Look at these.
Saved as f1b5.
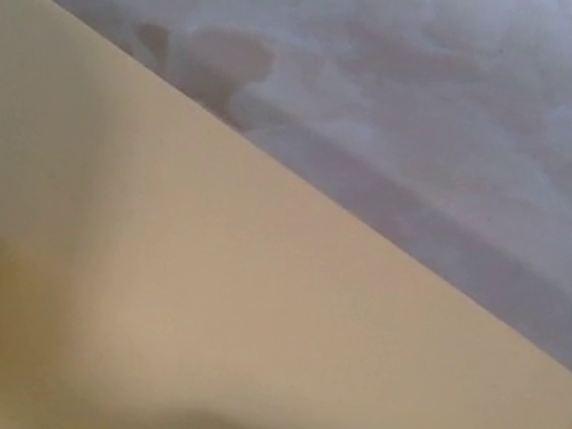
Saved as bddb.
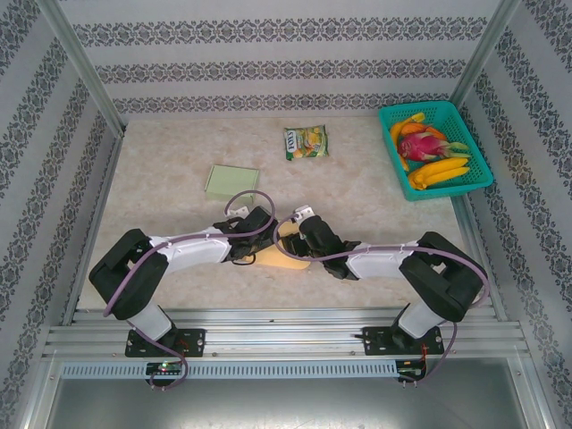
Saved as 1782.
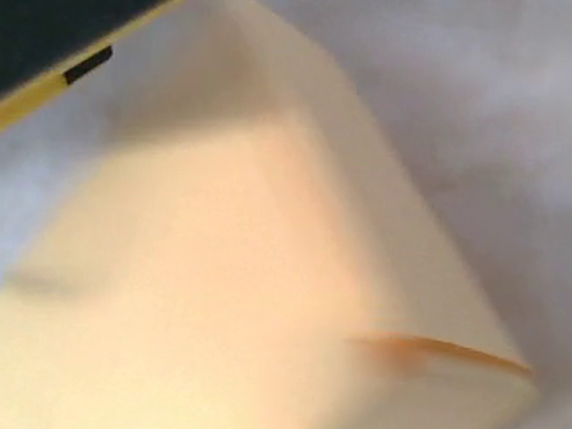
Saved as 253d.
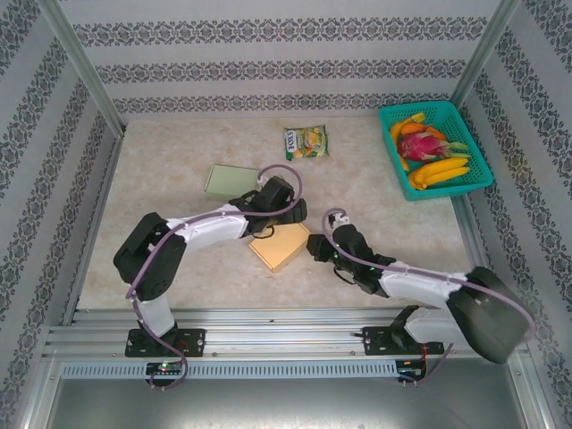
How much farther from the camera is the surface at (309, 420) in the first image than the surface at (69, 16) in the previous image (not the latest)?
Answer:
2.4 cm
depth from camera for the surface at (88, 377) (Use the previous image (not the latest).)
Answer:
17.4 cm
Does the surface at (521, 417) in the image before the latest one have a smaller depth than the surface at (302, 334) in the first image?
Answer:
No
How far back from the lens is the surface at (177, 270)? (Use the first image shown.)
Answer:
10.9 cm
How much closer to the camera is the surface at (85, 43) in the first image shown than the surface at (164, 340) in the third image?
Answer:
3.4 cm
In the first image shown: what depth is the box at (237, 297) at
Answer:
10.7 cm
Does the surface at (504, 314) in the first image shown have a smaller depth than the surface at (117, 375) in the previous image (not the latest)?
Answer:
Yes
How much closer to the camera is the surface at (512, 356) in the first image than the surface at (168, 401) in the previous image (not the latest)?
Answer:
5.5 cm
